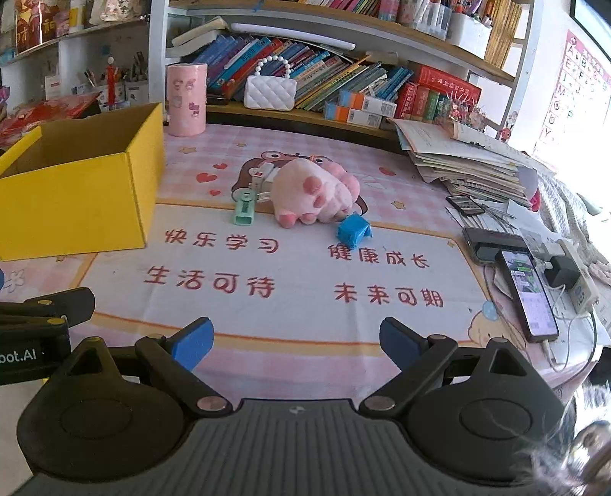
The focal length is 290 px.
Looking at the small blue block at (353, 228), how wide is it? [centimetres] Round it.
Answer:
Width-wise, the small blue block at (353, 228) comes in at 5 centimetres.
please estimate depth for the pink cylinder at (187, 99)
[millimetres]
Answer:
The pink cylinder at (187, 99) is at a depth of 513 millimetres.
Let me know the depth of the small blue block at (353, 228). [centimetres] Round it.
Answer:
Measured from the camera, the small blue block at (353, 228) is 35 centimetres away.
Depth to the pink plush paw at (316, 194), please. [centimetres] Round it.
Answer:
Looking through the camera, the pink plush paw at (316, 194) is about 33 centimetres away.
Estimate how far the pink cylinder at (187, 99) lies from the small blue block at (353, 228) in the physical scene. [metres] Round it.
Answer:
Measured in 3D, the distance from the small blue block at (353, 228) to the pink cylinder at (187, 99) is 0.45 metres.
